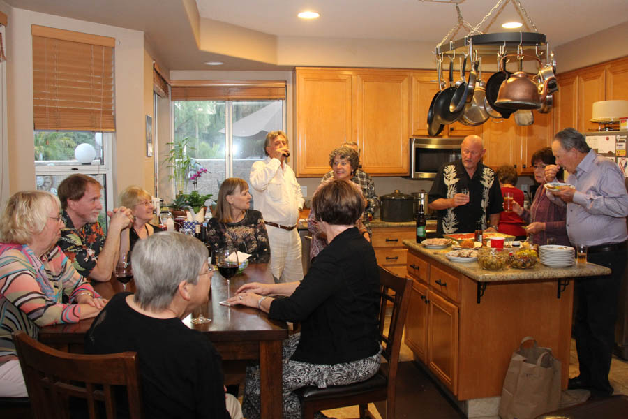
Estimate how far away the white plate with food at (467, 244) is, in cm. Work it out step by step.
Edges: (454, 244), (482, 244)
Physical size: about 16.9 cm
Apparent size = 482 - 454 = 28 px
Focal length: about 520 px
Distance from the camera = focal length * physical size / apparent size = 520 * 16.9 / 28 = 313.9 cm
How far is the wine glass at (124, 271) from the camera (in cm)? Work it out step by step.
Edges: (121, 256), (126, 290)
Physical size: about 13.6 cm
Apparent size = sqrt((126 - 121)^2 + (290 - 256)^2) = 34 px
Distance from the camera = focal length * physical size / apparent size = 520 * 13.6 / 34 = 208.0 cm
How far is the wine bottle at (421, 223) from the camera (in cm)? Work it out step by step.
Edges: (420, 203), (420, 243)
Physical size: about 26.4 cm
Apparent size = 243 - 203 = 40 px
Distance from the camera = focal length * physical size / apparent size = 520 * 26.4 / 40 = 343.2 cm
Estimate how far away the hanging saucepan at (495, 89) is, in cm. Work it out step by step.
Edges: (502, 59), (509, 117)
Physical size: about 33.3 cm
Apparent size = sqrt((509 - 502)^2 + (117 - 59)^2) = 58 px
Distance from the camera = focal length * physical size / apparent size = 520 * 33.3 / 58 = 298.6 cm
